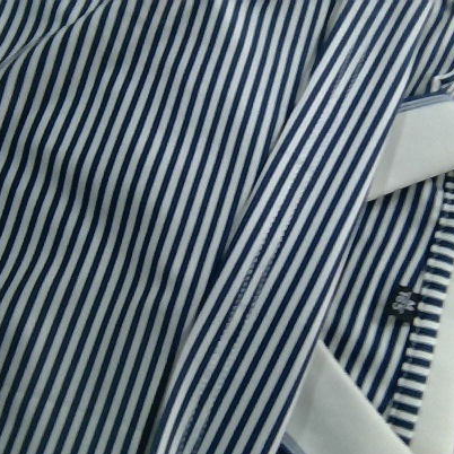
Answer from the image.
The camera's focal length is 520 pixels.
**Question:** what is distance of the small dark tag at pixel [402, 304] to the camera
[millimeters]
**Answer:** 224 mm

**Question:** I'm curious how wide the small dark tag at pixel [402, 304] is. [millimeters]
**Answer:** 13 mm

